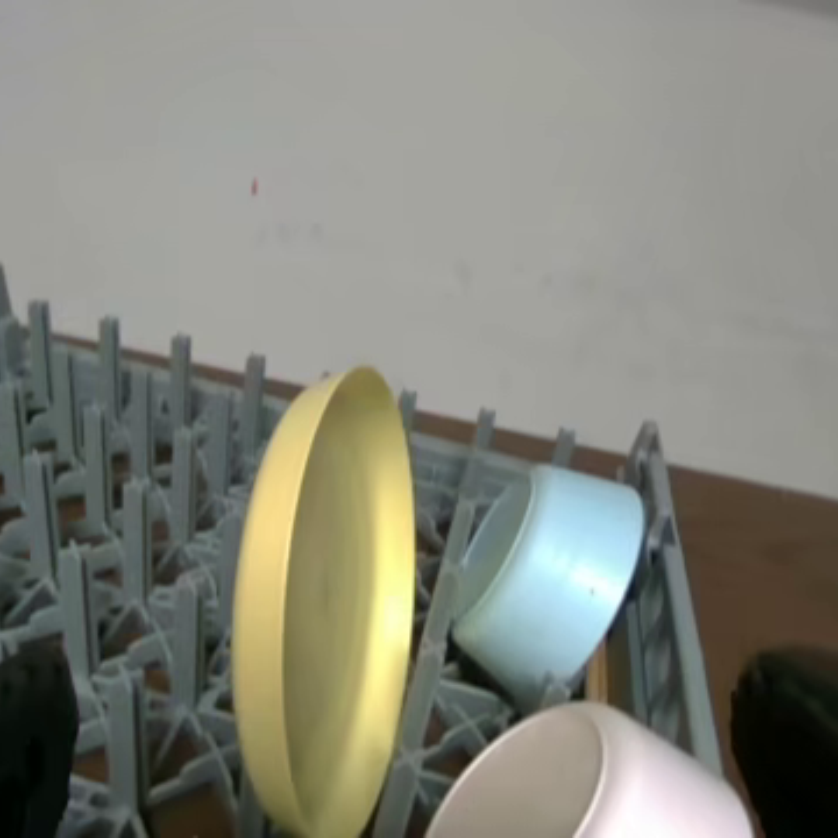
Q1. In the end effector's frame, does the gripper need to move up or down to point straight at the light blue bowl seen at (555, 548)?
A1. It's down.

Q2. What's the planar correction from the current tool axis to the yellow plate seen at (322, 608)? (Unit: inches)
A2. Move 1.4 inches left and 5.6 inches down.

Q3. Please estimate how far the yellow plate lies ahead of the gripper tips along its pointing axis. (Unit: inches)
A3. Still 7.3 inches.

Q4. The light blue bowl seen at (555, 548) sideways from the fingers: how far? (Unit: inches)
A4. About 2.6 inches right, I think.

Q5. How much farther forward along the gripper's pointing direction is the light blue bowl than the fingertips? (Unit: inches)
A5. Approximately 8.1 inches.

